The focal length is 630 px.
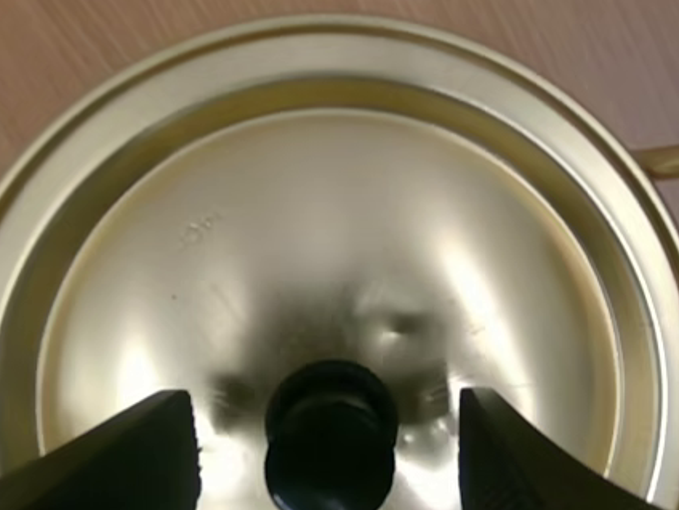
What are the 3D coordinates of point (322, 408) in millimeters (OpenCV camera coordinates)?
(-3, 28, 115)

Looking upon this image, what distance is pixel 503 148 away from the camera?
13.6 cm

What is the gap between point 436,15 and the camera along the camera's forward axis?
0.20 meters

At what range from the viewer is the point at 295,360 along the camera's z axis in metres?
0.14

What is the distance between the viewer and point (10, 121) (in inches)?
8.05

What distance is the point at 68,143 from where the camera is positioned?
0.13 metres

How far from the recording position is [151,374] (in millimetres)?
141

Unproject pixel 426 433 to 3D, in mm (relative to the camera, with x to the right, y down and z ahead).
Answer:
(19, 39, 136)

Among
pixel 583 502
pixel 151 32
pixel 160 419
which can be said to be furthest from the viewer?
pixel 151 32

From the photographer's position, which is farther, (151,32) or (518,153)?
(151,32)

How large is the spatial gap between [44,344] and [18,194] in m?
0.03

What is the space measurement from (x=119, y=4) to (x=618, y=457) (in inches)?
7.67

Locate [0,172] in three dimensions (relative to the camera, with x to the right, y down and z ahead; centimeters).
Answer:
(-10.6, -2.6, 20.5)

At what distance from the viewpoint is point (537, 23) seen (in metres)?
0.20

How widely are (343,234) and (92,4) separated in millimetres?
126

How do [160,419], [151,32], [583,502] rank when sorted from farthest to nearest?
[151,32], [160,419], [583,502]

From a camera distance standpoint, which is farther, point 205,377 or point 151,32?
point 151,32

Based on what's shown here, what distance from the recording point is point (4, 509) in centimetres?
8.0

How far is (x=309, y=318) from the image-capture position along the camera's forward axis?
137 millimetres

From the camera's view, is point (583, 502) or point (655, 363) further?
point (655, 363)

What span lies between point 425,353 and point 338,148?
0.160ft

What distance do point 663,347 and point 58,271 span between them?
135 mm

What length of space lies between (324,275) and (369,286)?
0.01m
